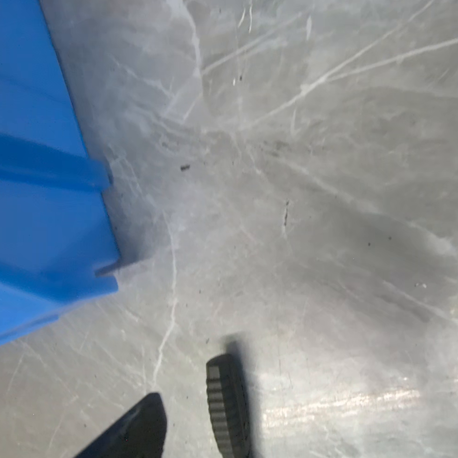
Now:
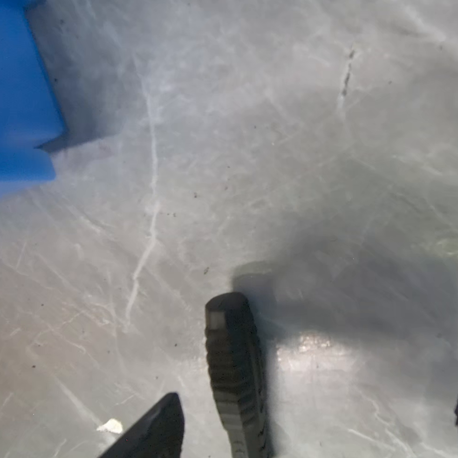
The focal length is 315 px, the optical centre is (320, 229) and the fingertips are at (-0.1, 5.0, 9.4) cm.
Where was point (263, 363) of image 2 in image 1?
[247, 404]
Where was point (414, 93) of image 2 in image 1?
[324, 222]
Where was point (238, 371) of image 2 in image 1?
[227, 405]
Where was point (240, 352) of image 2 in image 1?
[228, 391]
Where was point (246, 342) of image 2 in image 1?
[233, 385]
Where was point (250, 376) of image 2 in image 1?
[236, 411]
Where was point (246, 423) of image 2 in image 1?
[234, 446]
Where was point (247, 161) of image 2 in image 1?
[231, 268]
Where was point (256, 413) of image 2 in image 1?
[242, 440]
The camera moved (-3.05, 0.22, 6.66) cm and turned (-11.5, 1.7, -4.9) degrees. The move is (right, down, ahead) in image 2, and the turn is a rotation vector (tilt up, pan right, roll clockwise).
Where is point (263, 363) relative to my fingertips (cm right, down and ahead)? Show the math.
Match in image 1: (247, 404)
Lens distortion: small, but non-square pixels can throw off triangulation
Depth by eye: about 12.4 cm
Right of the camera: about -2.3 cm
Down from the camera: about 4.9 cm
From the fingertips = (right, down, depth) - fingertips = (-2.3, 4.9, 12.4) - (-0.1, 5.0, 9.4) = (-2.2, -0.1, 3.0) cm
Would closing now pinch that exact spot? no
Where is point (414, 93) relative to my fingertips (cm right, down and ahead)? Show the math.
Match in image 1: (324, 222)
Lens distortion: small
With the camera's turn undone = (324, 222) rotated by (11.5, -1.7, 4.9) degrees = (318, 158)
Shift in x = 318 - 414 = -96 px
Pixels from centre = 318 - 320 = -2 px
Depth = (focal length * move right - pixels from centre * move ahead) / shift = (315 * (-3.05) - (-2) * 6.66) / (-96) = (-960.75 - (-13.32)) / (-96) = -947.43 / (-96) = 9.9 cm
Right of the camera: about 2.9 cm
Down from the camera: about -4.0 cm
From the fingertips = (right, down, depth) - fingertips = (2.9, -4.0, 9.9) - (-0.1, 5.0, 9.4) = (3.0, -9.0, 0.5) cm
Would closing now pinch that exact spot? no
